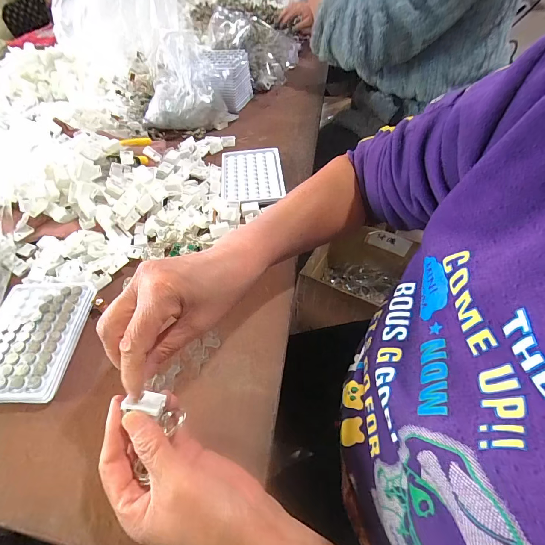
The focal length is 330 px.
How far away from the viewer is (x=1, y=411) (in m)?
0.30

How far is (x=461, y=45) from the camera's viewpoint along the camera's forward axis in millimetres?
703

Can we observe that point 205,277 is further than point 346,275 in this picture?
No

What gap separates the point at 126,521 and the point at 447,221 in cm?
29.7

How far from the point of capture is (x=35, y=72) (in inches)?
29.25

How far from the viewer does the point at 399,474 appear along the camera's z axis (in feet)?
0.77

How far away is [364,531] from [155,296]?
290 millimetres

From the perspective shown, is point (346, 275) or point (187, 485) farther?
point (346, 275)

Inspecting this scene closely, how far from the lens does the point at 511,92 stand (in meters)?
0.21

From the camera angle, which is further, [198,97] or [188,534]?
[198,97]

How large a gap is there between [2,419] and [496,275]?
1.355 ft

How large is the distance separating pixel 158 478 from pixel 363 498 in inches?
7.69

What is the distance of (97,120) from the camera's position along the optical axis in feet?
2.05

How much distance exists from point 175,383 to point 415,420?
8.14 inches

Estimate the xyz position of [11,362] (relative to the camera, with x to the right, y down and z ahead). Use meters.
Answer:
(-0.253, 0.087, 0.311)

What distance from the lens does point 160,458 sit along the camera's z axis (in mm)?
214

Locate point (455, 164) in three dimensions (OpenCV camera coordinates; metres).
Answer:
(0.135, -0.081, 0.249)

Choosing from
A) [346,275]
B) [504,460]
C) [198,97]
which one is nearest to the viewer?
[504,460]

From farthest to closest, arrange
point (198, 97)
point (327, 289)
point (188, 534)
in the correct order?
1. point (327, 289)
2. point (198, 97)
3. point (188, 534)

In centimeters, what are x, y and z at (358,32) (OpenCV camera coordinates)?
(17.3, -48.6, 65.0)

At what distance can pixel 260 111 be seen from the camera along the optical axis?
0.69 meters

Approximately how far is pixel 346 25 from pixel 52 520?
85.7 centimetres

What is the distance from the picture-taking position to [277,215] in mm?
309
